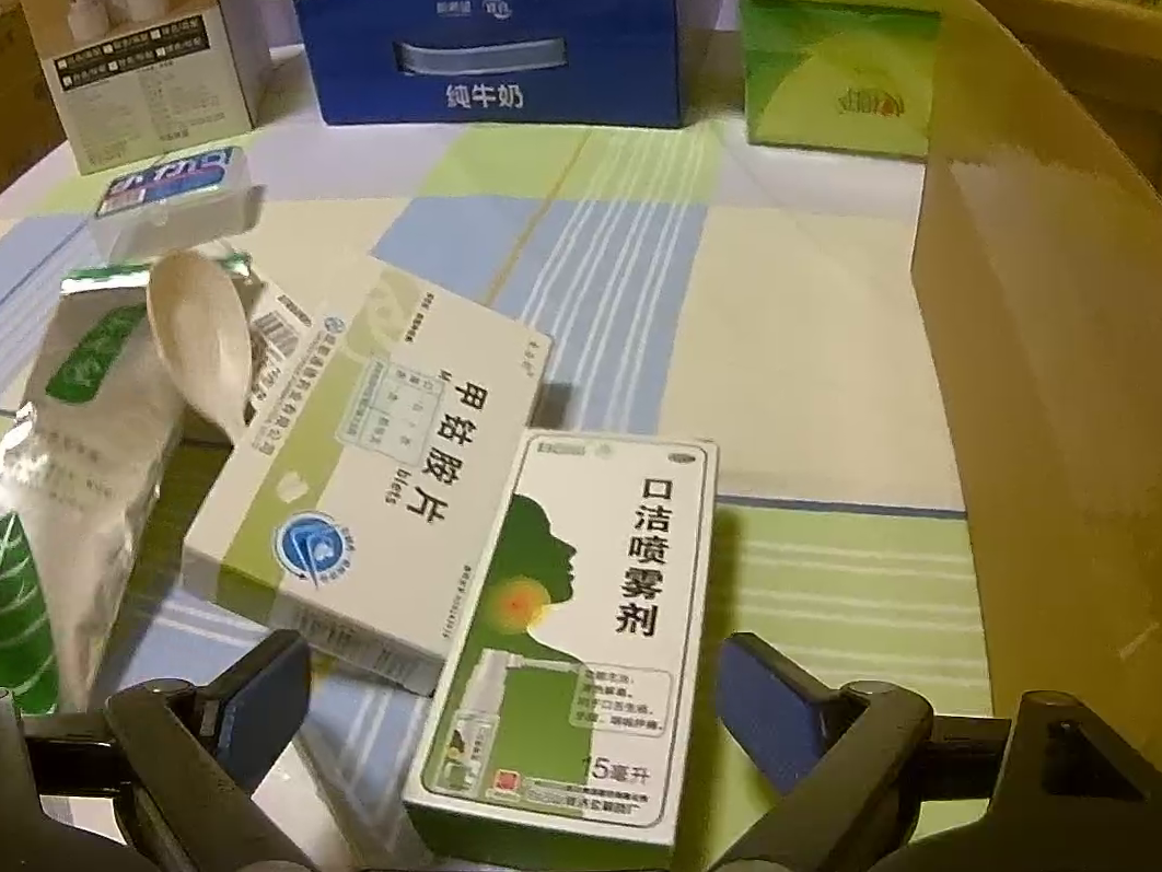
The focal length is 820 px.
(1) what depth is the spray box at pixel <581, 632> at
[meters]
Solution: It's about 0.182 meters away.
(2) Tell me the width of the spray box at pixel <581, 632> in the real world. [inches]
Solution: Looks like 2.1 inches.
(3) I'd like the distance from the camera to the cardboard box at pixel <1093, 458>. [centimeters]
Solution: I'd say 13.1 centimeters.
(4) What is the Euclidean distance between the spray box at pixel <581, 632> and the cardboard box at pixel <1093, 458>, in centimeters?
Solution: It comes to 11.7 centimeters.
